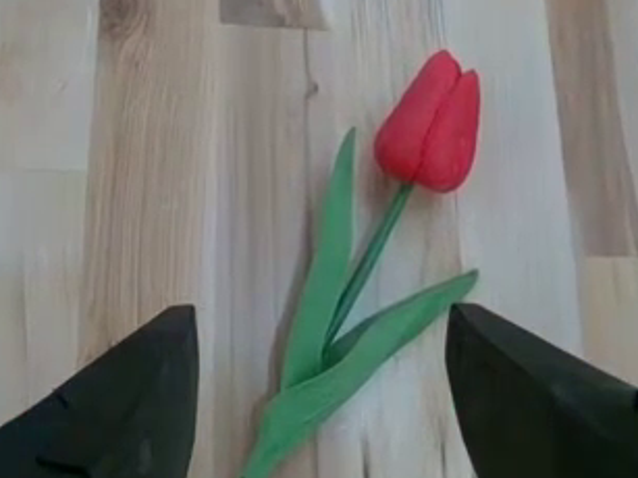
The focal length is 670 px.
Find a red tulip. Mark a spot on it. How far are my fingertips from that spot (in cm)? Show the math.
Where the fingertips would meet: pixel (327, 335), depth: about 10.9 cm
Red tulip: pixel (429, 131), depth: about 21.6 cm
Forward = object depth - fingertip depth = 21.6 - 10.9 = 10.7 cm
Right of the fingertips: about 4.3 cm
Down from the fingertips: about -4.8 cm
Distance = sqrt(forward^2 + right^2 + down^2) = sqrt(10.7^2 + 4.3^2 + (-4.8)^2) = 12.5 cm
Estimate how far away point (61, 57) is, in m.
0.239
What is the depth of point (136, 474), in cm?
6.9
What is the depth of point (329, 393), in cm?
20.9
